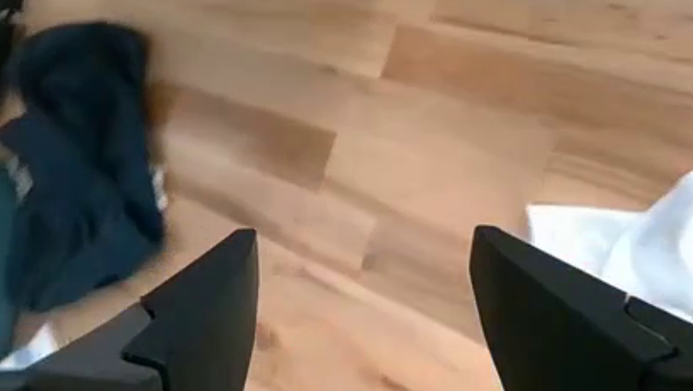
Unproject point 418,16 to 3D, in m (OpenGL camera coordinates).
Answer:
(0.047, 0.117, -0.353)

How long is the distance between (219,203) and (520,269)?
14.03 inches

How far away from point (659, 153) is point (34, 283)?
0.499 m

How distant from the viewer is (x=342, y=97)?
1.233 feet

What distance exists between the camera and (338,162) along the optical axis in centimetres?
37.3

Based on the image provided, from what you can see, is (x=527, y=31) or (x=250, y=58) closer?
(x=527, y=31)

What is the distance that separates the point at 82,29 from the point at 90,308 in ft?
0.803

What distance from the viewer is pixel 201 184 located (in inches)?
16.96

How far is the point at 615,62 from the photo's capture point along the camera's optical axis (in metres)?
0.296

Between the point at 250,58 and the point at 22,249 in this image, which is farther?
the point at 22,249

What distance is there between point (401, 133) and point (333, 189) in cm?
6.0

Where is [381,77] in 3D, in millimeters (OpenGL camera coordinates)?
(23, 79, -363)

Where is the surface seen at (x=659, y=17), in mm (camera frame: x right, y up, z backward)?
(165, 93, -288)

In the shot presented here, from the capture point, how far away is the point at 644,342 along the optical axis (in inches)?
2.54

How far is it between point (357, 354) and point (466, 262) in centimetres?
9.2

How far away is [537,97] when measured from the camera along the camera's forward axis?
314 mm

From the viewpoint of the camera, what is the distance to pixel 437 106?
0.343 m

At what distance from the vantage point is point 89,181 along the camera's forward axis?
46.4 centimetres

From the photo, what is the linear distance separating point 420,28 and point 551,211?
5.58 inches

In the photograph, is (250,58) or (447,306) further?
(250,58)

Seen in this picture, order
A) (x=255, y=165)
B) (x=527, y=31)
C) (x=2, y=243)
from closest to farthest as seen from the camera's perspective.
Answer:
(x=527, y=31) < (x=255, y=165) < (x=2, y=243)

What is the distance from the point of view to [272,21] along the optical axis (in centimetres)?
41.1

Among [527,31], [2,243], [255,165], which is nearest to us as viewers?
[527,31]
